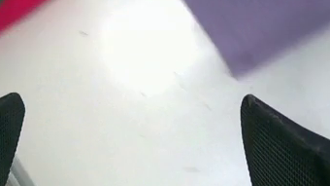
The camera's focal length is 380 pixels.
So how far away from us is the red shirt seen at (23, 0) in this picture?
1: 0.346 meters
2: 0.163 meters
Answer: 1
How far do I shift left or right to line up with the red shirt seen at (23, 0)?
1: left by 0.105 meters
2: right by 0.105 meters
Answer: 1
